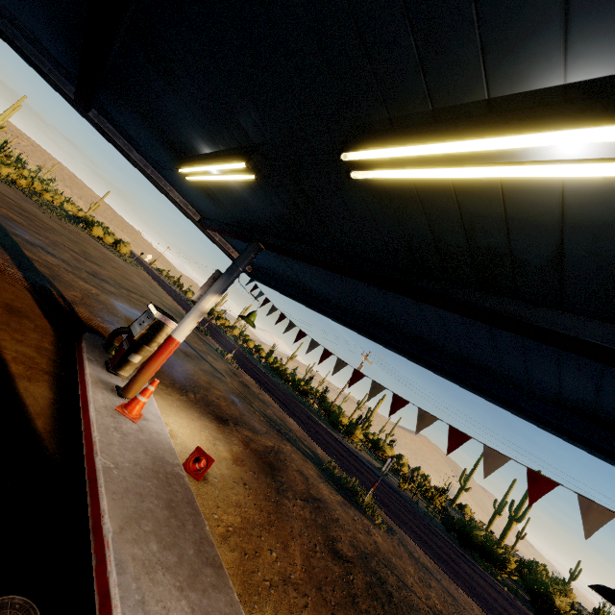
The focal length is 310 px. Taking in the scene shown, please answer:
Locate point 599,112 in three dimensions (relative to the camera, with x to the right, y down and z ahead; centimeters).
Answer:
(122, -81, 128)

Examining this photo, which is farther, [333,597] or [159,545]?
[333,597]

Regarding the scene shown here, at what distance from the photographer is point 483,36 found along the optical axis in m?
1.42

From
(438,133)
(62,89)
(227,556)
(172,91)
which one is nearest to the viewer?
(438,133)

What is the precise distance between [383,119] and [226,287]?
4.72 metres

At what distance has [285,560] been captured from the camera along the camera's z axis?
4977mm

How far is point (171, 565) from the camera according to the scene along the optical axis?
3205 millimetres

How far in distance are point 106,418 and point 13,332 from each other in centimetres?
258

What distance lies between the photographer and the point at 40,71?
20.7 ft

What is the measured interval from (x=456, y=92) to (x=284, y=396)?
2433 centimetres

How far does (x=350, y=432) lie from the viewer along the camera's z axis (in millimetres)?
26203

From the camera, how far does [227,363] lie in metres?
18.7

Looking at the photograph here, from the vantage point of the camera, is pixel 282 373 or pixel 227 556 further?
pixel 282 373

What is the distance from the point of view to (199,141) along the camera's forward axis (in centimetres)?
461

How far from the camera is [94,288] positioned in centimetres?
1255

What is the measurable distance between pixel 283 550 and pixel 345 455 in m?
13.7

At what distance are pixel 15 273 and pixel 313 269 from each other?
26.1 ft

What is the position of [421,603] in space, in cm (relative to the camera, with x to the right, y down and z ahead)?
(248, 647, 671)

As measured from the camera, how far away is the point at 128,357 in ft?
20.7

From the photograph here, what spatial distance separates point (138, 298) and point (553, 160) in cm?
2077

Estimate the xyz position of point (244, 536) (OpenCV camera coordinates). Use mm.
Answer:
(-986, 3590, 4816)

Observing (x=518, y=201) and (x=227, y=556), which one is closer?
(x=518, y=201)

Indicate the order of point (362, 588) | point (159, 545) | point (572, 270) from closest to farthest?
1. point (572, 270)
2. point (159, 545)
3. point (362, 588)
